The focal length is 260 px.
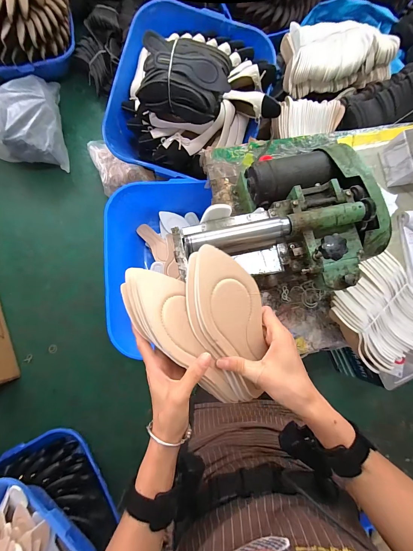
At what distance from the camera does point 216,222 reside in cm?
47.7

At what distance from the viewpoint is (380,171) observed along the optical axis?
0.772m

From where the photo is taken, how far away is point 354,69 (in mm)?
976

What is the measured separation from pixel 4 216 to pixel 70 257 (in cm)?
44.6

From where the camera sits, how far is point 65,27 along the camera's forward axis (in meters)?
1.310

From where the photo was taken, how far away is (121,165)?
4.202 ft

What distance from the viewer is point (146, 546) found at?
274 mm

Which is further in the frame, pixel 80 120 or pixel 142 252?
pixel 80 120

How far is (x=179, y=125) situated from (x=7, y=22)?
107.0cm

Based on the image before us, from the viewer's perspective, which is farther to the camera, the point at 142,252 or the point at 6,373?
the point at 6,373

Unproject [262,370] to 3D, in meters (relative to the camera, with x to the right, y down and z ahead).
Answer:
(0.063, 0.108, 0.291)

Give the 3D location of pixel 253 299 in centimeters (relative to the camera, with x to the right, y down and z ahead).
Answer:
(5.8, 2.9, 31.6)

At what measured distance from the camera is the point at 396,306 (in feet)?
2.052

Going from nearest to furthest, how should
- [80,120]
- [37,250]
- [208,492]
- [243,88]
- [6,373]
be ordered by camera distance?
[208,492] < [243,88] < [6,373] < [37,250] < [80,120]

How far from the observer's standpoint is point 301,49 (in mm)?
987

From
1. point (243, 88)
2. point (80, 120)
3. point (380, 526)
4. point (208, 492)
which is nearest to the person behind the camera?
point (380, 526)

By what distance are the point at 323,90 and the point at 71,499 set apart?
1.863 m

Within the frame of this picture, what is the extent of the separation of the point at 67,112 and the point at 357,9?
1.575 m

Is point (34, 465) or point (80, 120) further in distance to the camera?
point (80, 120)

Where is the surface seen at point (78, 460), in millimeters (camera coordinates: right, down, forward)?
(-533, 767, 1066)

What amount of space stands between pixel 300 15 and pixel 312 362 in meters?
1.976

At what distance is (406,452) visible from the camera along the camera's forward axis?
4.115ft

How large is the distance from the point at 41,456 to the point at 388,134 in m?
1.682
